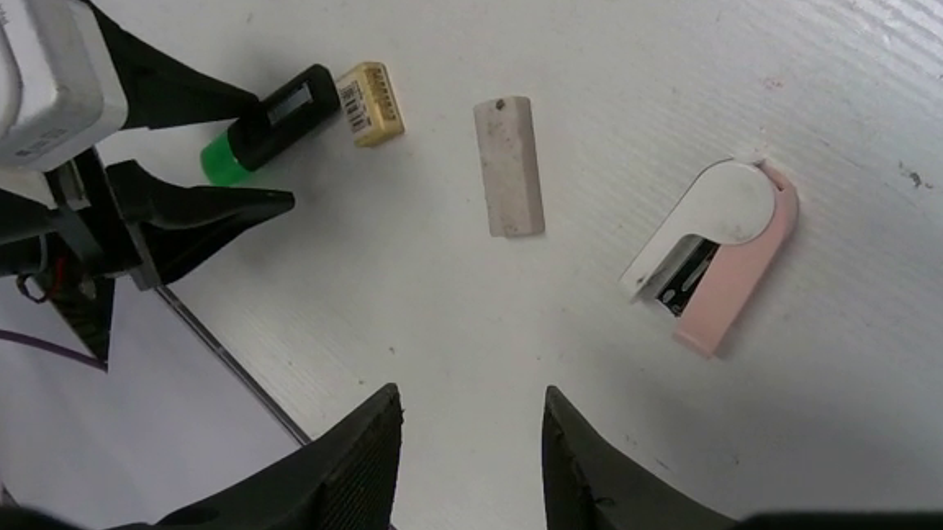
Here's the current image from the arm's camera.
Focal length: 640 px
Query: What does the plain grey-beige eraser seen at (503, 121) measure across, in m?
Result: Close to 0.022 m.
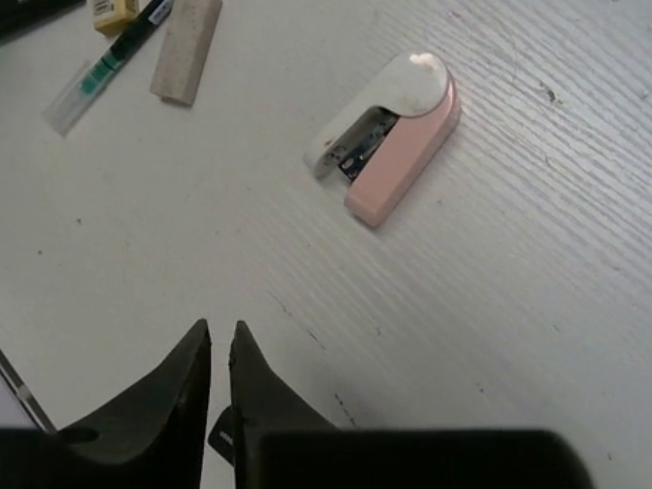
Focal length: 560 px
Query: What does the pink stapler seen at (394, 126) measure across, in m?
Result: Close to 0.038 m.
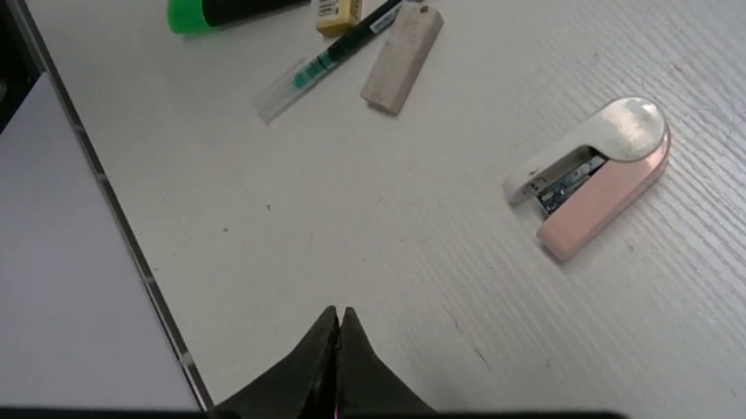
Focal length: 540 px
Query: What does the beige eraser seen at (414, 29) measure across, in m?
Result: Close to 0.022 m.
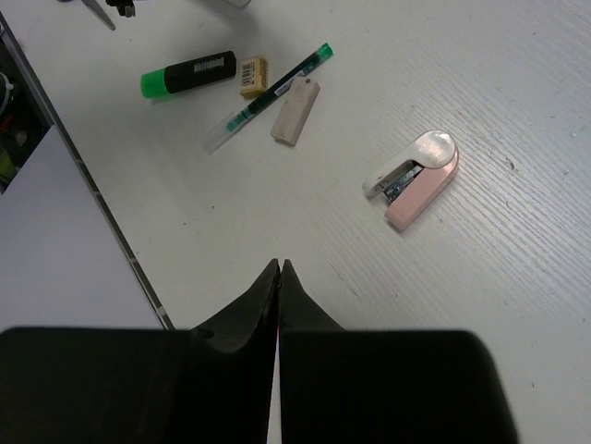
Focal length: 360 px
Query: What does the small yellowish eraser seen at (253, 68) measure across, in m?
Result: Close to 0.023 m.
